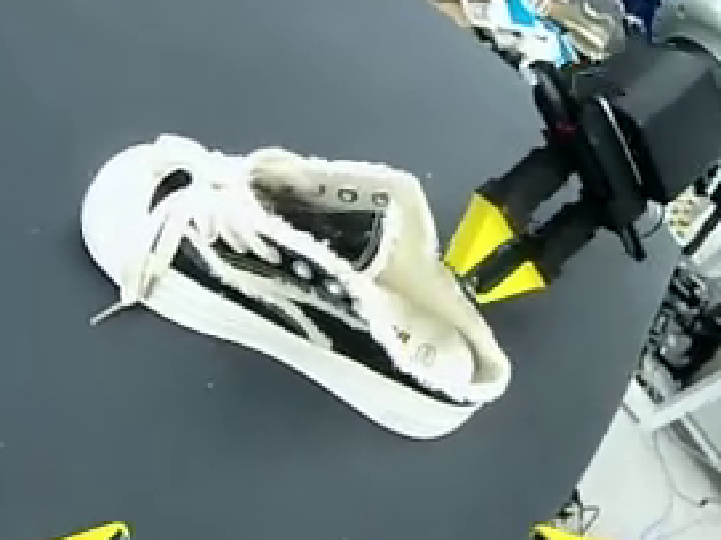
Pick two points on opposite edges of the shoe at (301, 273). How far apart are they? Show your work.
Real size ≈ 11.6 cm
Edge pixels: (271, 356), (344, 159)
Size in pixels = √((344 - 271)² + (356 - 159)²) = 210 px
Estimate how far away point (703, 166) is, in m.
0.250
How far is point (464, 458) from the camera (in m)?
0.335
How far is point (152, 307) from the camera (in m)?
0.304
